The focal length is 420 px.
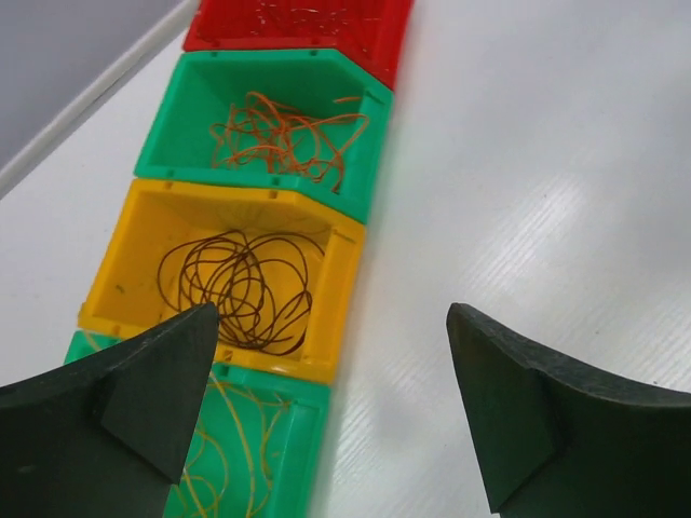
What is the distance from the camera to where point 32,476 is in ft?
0.208

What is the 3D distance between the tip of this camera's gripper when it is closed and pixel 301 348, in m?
0.174

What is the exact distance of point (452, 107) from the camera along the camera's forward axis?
0.367 m

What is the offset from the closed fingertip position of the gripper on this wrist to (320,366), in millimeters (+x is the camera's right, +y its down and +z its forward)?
(-13, 52, 135)

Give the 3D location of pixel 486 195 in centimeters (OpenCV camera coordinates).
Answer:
(10.9, -5.5, 33.6)

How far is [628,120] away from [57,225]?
0.536 metres

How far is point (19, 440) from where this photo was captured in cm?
6.0

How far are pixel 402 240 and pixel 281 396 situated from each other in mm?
152

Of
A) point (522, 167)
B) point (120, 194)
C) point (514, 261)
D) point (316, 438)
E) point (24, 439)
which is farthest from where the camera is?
point (120, 194)

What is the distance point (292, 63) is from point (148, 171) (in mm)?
139

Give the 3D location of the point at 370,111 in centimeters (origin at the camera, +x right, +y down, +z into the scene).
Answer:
(1.8, -12.2, 33.6)

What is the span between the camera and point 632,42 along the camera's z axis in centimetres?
34.5

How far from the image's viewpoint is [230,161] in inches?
15.35

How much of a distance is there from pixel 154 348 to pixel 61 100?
0.519 m

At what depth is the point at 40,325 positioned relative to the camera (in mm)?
399

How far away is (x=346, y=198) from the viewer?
310 mm

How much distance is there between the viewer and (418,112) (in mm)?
373

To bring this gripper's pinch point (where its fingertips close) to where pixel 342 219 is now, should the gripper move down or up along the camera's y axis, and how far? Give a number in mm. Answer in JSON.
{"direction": "up", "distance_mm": 49}

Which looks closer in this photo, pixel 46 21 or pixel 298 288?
pixel 298 288

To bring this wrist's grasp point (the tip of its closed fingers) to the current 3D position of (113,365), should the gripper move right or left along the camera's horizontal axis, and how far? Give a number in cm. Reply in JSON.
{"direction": "left", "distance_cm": 4.4}

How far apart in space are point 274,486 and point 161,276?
0.191 m

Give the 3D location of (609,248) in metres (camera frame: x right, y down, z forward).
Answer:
(0.188, -0.012, 0.302)

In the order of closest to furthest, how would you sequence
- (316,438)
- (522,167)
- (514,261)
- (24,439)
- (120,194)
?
(24,439)
(316,438)
(514,261)
(522,167)
(120,194)

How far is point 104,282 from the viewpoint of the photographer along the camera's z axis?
0.303 meters

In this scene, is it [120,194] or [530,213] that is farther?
[120,194]

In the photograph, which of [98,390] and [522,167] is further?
[522,167]
